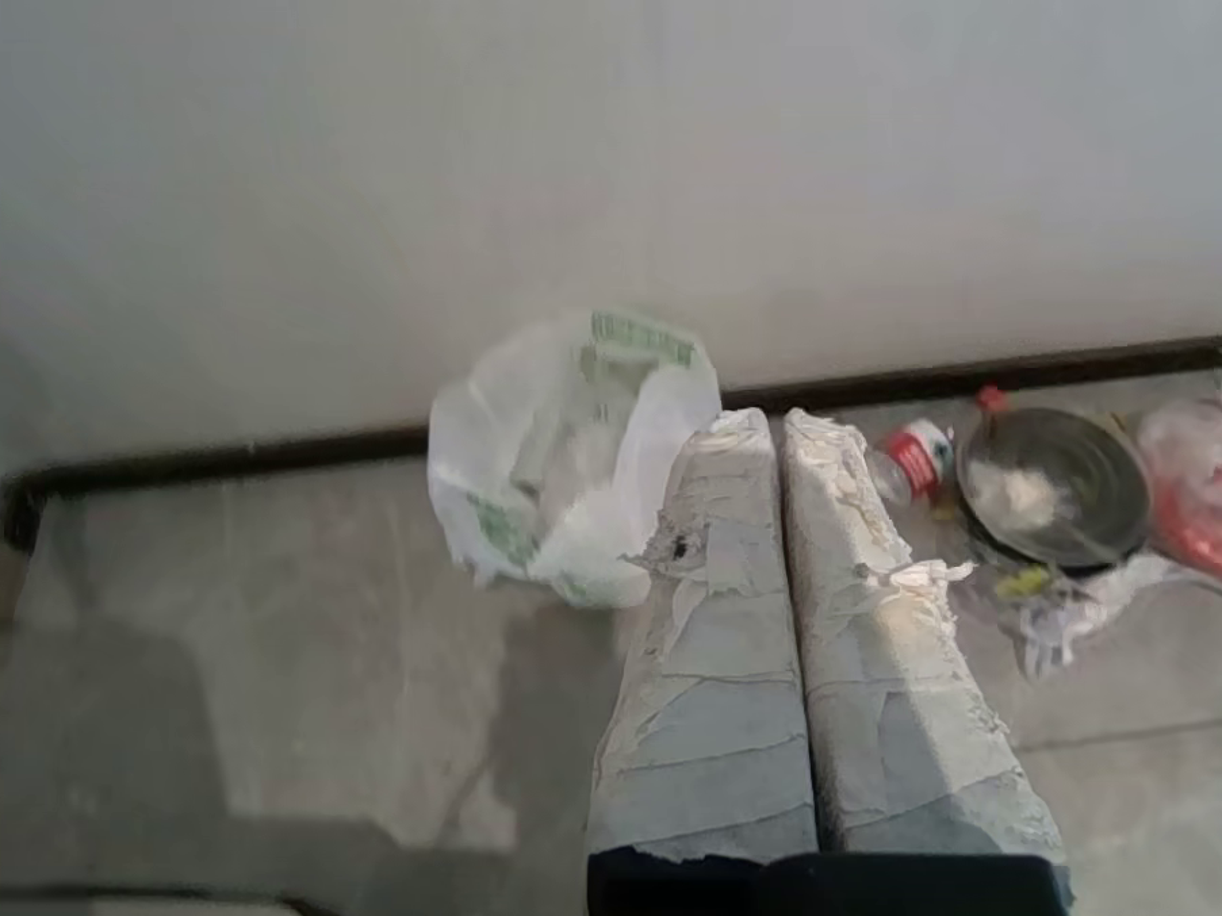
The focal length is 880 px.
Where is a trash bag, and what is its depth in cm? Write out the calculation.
Location: (559, 447)
Edge pixels: (505, 577), (618, 309)
Span in the image = √((618 − 505)² + (577 − 309)²) = 291 px
Actual span ≈ 23.9 cm
Distance from the camera = focal length × actual span ÷ span in the image = 880 × 23.9 ÷ 291 = 72.3 cm
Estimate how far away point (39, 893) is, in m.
0.697
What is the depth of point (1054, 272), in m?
0.796
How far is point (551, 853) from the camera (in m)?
0.706
